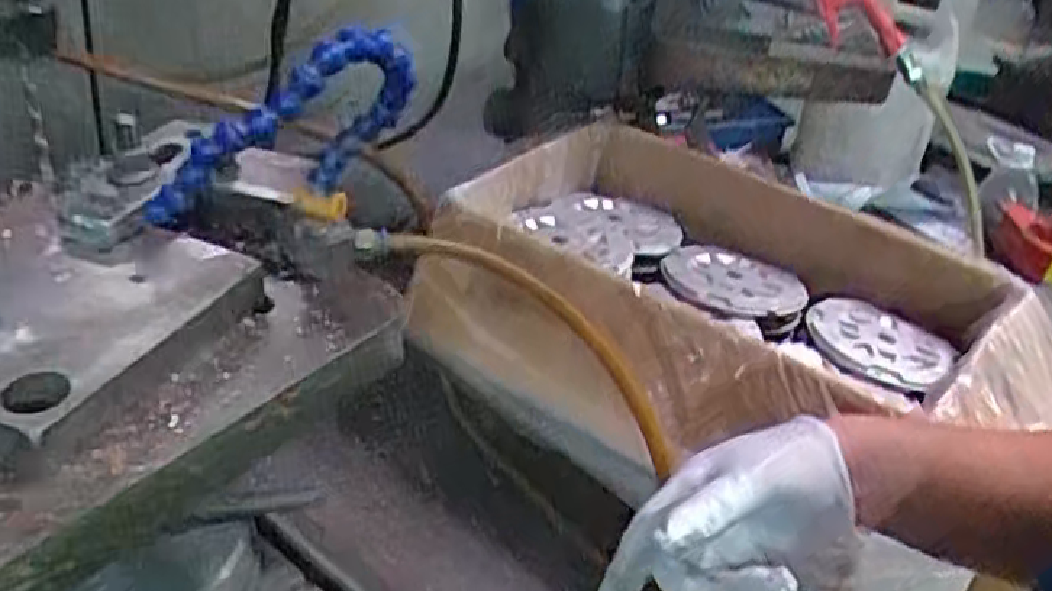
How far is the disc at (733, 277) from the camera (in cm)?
88.4
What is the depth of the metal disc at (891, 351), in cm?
82.2
